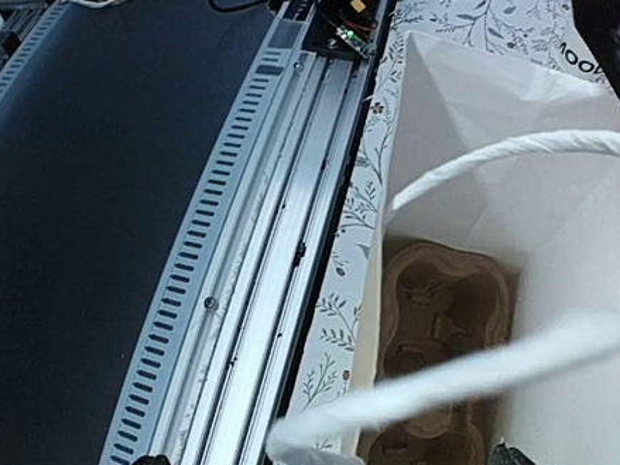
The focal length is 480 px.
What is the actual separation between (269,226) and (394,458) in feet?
0.731

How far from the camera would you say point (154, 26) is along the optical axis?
56.2cm

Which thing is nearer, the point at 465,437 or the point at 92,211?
the point at 465,437

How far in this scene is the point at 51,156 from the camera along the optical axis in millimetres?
481

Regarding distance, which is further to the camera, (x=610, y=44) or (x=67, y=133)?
(x=67, y=133)

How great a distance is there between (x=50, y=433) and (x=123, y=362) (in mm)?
97

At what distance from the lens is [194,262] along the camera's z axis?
0.415 meters

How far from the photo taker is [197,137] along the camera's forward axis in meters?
0.475

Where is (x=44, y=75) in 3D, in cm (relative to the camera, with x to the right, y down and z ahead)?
(-34.8, -20.4, 54.2)

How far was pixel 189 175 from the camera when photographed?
456mm

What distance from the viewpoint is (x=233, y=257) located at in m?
0.416

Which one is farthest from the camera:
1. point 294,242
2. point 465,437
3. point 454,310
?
point 294,242

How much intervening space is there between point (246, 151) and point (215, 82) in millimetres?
106

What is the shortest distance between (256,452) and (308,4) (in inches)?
19.85

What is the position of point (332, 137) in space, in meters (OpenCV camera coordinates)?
(0.022, -0.093, 0.465)

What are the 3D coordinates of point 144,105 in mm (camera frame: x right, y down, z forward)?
(-184, -141, 501)

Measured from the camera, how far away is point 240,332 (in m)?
0.387

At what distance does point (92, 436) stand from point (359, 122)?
38.8cm

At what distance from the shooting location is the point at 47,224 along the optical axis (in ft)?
1.454

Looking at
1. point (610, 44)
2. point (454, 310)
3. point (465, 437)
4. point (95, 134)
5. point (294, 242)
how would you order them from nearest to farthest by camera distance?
point (610, 44) < point (465, 437) < point (454, 310) < point (294, 242) < point (95, 134)

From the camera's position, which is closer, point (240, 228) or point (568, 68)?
point (240, 228)

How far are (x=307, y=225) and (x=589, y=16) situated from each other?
1.078 ft

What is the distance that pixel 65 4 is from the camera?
611 mm
